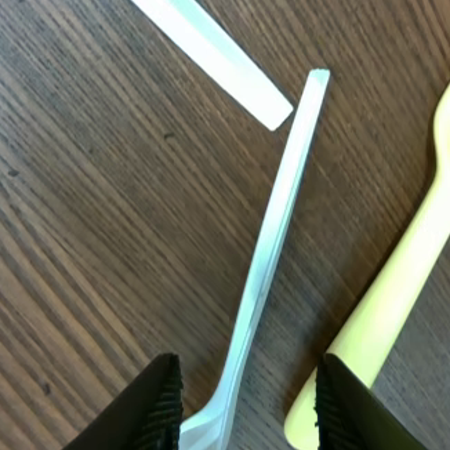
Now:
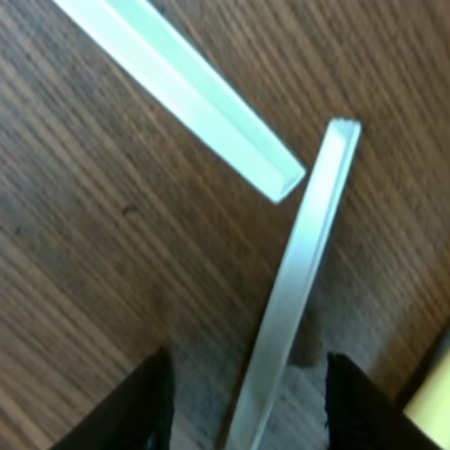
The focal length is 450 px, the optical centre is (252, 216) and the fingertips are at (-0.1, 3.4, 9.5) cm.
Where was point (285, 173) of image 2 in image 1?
[279, 109]
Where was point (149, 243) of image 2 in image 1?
[182, 160]
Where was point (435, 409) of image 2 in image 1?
[387, 293]
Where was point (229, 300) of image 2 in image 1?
[240, 203]
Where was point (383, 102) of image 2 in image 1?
[348, 57]
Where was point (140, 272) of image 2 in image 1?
[175, 181]
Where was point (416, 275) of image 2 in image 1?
[377, 187]
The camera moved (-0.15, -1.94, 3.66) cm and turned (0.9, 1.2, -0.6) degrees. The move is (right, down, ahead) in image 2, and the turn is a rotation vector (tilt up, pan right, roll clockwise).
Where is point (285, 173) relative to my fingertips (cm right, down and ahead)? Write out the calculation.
Same point in image 1: (279, 109)
Lens distortion: small
Without the rotation = (279, 109) rotated by (-0.9, -1.2, 0.6) degrees = (271, 117)
Parallax in y = 117 - 173 = -56 px
Pixels from centre = 117 - 216 = -99 px
Depth = (focal length * move down - pixels from centre * move ahead) / parallax = (450 * (-1.94) - (-99) * 3.66) / (-56) = (-873 - (-362.34)) / (-56) = -510.66 / (-56) = 9.1 cm
Right of the camera = (x - centre x) * depth / focal length = (285 - 252) * 9.1 / 450 = 0.7 cm
Down from the camera = (y - centre y) * depth / focal length = (173 - 216) * 9.1 / 450 = -0.9 cm
Offset = (right, down, depth) - fingertips = (0.7, -0.9, 9.1) - (-0.1, 3.4, 9.5) = (0.8, -4.3, -0.4) cm
Between the fingers? no
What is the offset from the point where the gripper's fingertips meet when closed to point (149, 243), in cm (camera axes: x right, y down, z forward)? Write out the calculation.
Same point in image 1: (182, 160)
Lens distortion: small
Without the rotation = (182, 160) rotated by (-0.9, -1.2, 0.6) degrees = (173, 166)
Parallax in y = 166 - 243 = -77 px
Pixels from centre = 166 - 216 = -50 px
Depth = (focal length * move down - pixels from centre * move ahead) / parallax = (450 * (-1.94) - (-50) * 3.66) / (-77) = (-873 - (-183)) / (-77) = -690 / (-77) = 9.0 cm
Right of the camera = (x - centre x) * depth / focal length = (149 - 252) * 9.0 / 450 = -2.1 cm
Down from the camera = (y - centre y) * depth / focal length = (243 - 216) * 9.0 / 450 = 0.5 cm
Offset = (right, down, depth) - fingertips = (-2.1, 0.5, 9.0) - (-0.1, 3.4, 9.5) = (-2.0, -2.9, -0.5) cm
Between the fingers? no
